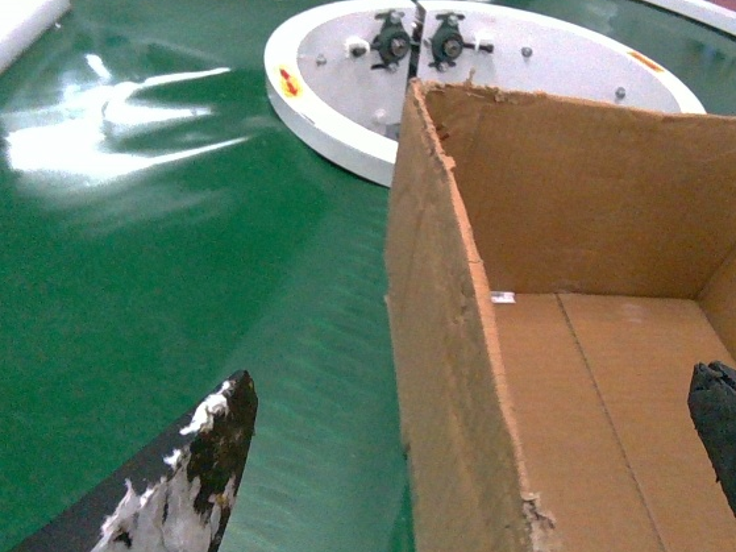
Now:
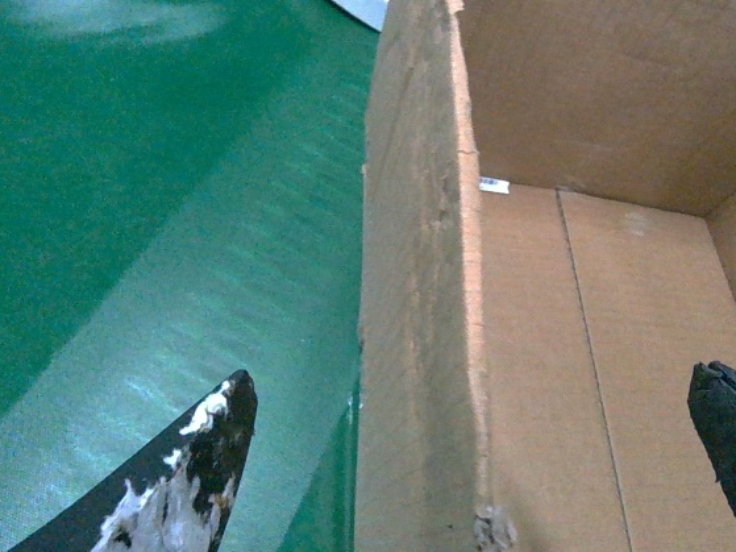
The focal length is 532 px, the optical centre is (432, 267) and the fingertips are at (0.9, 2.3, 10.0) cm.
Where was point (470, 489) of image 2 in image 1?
[516, 486]
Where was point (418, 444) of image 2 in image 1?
[473, 491]
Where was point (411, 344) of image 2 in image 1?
[454, 417]
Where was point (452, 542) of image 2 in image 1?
[510, 535]
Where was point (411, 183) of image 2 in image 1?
[435, 295]
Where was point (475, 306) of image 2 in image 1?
[498, 362]
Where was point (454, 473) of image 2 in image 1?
[503, 485]
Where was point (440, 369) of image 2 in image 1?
[480, 421]
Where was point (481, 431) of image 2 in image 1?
[517, 444]
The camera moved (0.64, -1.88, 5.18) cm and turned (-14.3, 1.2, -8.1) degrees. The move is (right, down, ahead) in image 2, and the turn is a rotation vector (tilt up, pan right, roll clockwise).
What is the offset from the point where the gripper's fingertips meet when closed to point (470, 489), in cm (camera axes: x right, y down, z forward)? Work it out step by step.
Same point in image 1: (516, 486)
Lens distortion: small
With the camera's turn undone = (516, 486) rotated by (14.3, -1.2, 8.1) degrees = (479, 350)
Shift in y = 350 − 489 = -139 px
Pixels from centre = 350 − 267 = 83 px
Depth = (focal length × move down − pixels from centre × move ahead) ÷ shift = (532 × (-1.88) − 83 × 5.18) ÷ (-139) = (-1000.16 − 429.94) ÷ (-139) = -1430.1 ÷ (-139) = 10.3 cm
Right of the camera = (x − centre x) × depth ÷ focal length = (470 − 432) × 10.3 ÷ 532 = 0.7 cm
Down from the camera = (y − centre y) × depth ÷ focal length = (489 − 267) × 10.3 ÷ 532 = 4.3 cm
From the fingertips = (right, down, depth) − fingertips = (0.7, 4.3, 10.3) − (0.9, 2.3, 10.0) = (-0.2, 2.0, 0.3) cm
Would closing now pinch that exact spot? no
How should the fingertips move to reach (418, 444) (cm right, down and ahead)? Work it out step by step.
Same point in image 1: (473, 491)
Lens distortion: small
With the camera's turn undone = (473, 491) rotated by (14.3, -1.2, 8.1) degrees = (439, 350)
Shift in y = 350 − 444 = -94 px
Pixels from centre = 350 − 267 = 83 px
Depth = (focal length × move down − pixels from centre × move ahead) ÷ shift = (532 × (-1.88) − 83 × 5.18) ÷ (-94) = (-1000.16 − 429.94) ÷ (-94) = -1430.1 ÷ (-94) = 15.2 cm
Right of the camera = (x − centre x) × depth ÷ focal length = (418 − 432) × 15.2 ÷ 532 = -0.4 cm
Down from the camera = (y − centre y) × depth ÷ focal length = (444 − 267) × 15.2 ÷ 532 = 5.1 cm
From the fingertips = (right, down, depth) − fingertips = (-0.4, 5.1, 15.2) − (0.9, 2.3, 10.0) = (-1.3, 2.8, 5.2) cm
Would closing now pinch that exact spot? no
